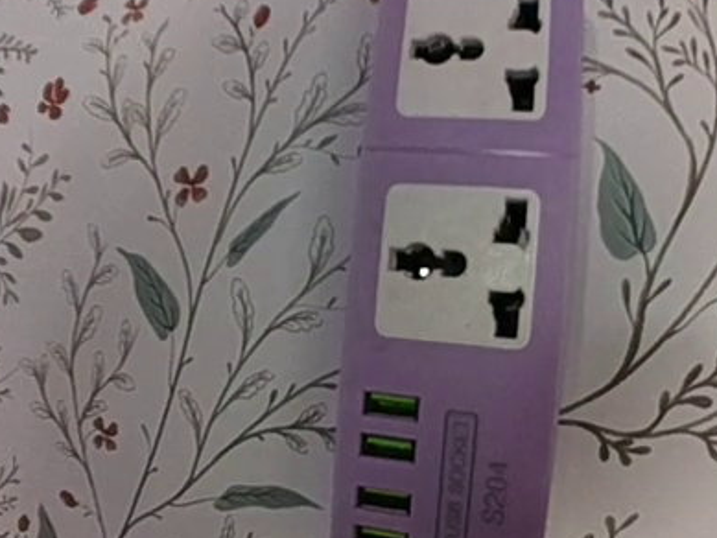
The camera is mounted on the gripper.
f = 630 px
<question>What's the camera depth reading for the strip at pixel (458, 268)?</question>
<answer>Roughly 13.2 cm.</answer>
<question>What's the camera depth reading for point (205, 225)?</question>
<answer>Roughly 18.9 cm.</answer>
<question>What's the camera depth reading for point (13, 437)?</question>
<answer>Roughly 21.2 cm.</answer>
<question>What's the camera depth reading for point (596, 201)?</question>
<answer>Roughly 15.3 cm.</answer>
<question>What's the camera depth reading for point (286, 80)?</question>
<answer>Roughly 18.5 cm.</answer>
<question>What's the camera depth reading for point (105, 231)?</question>
<answer>Roughly 20.2 cm.</answer>
<question>How far apart are the strip at pixel (458, 268) and point (105, 231) in real space, point to point?</question>
<answer>Roughly 12.8 cm.</answer>
